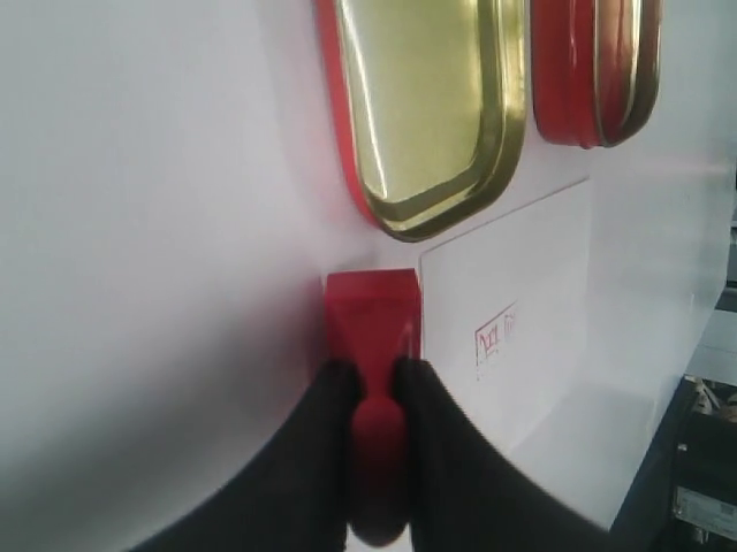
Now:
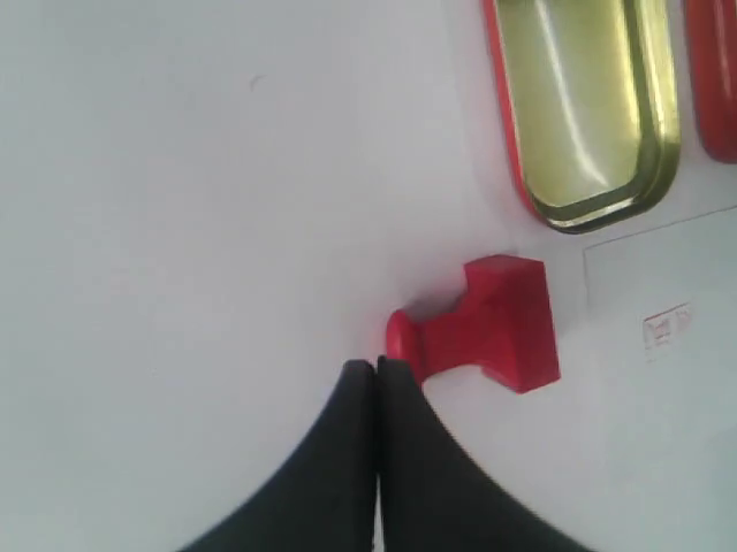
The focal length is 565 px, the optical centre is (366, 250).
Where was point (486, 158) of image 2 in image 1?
[297, 132]
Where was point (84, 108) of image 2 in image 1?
out of view
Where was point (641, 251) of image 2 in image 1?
[476, 250]
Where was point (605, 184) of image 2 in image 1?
[441, 174]
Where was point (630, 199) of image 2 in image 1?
[468, 190]
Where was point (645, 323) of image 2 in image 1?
[477, 335]
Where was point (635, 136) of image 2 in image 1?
[476, 108]
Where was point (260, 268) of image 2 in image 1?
out of view
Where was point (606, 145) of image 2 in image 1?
[446, 119]
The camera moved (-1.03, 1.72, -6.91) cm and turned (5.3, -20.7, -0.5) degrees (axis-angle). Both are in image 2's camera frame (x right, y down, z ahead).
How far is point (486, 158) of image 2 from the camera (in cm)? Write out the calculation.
In image 1: (297, 132)
Lens distortion: small
With the camera's turn undone = (297, 132) rotated by (-5.3, 20.7, 0.5) degrees = (505, 185)
Parallax in y = 185 - 158 = 27 px
Pixels from centre = 185 - 250 = -65 px
Depth = (focal length * move down - pixels from centre * move ahead) / parallax = (565 * 1.72 - (-65) * (-6.91)) / 27 = (971.8 - 449.15) / 27 = 522.65 / 27 = 19.4 cm
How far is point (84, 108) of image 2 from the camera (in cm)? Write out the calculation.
In image 1: out of view, so can't triangulate
Depth ~ 13.7 cm
